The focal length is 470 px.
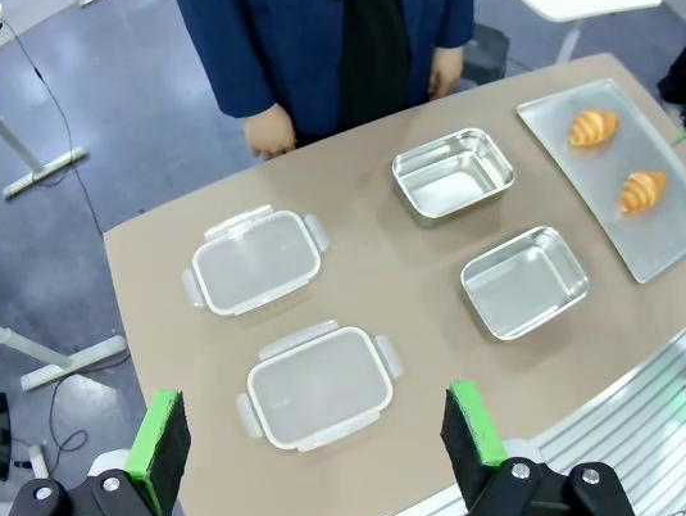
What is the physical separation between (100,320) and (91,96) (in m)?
1.27

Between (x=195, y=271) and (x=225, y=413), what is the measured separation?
0.23 metres

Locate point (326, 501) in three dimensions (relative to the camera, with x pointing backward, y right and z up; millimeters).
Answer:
(-572, -19, -329)

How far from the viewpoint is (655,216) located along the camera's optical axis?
2.448ft

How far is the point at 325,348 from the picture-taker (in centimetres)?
66.2

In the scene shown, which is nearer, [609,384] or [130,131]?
[609,384]

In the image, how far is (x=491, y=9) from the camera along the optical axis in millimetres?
2310

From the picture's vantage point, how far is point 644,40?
2.24m

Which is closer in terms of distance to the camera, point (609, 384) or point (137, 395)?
point (609, 384)

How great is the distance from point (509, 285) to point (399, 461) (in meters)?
0.31

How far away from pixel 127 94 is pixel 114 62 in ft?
1.08

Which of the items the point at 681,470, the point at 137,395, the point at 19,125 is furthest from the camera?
the point at 19,125

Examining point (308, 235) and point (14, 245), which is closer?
point (308, 235)

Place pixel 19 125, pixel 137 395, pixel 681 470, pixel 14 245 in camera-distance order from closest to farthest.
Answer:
1. pixel 681 470
2. pixel 137 395
3. pixel 14 245
4. pixel 19 125

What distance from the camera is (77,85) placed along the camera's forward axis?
7.086 ft

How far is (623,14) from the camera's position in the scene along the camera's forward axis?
234.8 cm

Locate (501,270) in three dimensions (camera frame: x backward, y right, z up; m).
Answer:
(-0.702, 0.250, -0.018)

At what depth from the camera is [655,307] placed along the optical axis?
2.207ft

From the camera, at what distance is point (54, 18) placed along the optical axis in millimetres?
2507

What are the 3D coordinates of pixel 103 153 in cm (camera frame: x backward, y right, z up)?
(-193.6, -111.2, 49.6)

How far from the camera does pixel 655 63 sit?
2.16m

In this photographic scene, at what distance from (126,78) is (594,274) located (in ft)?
7.65

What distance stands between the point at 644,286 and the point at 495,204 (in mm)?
305
